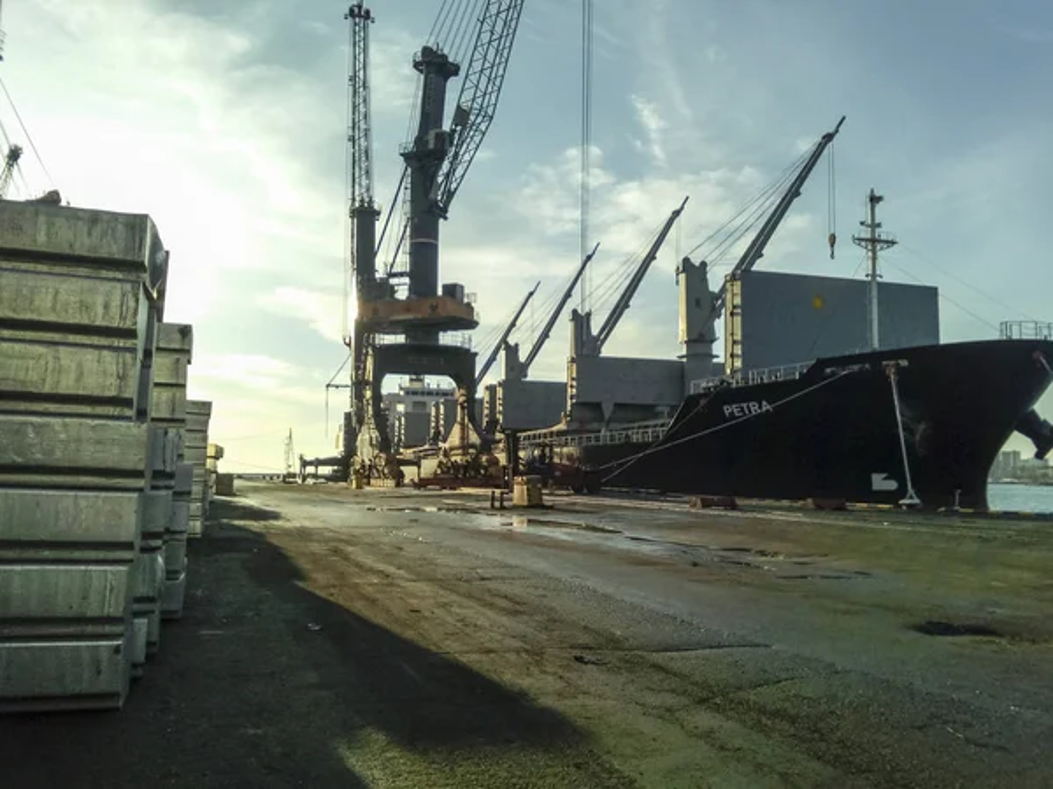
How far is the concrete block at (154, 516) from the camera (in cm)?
511.3
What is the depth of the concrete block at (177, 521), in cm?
682.0
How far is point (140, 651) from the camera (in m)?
4.857
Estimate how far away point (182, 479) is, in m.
7.152
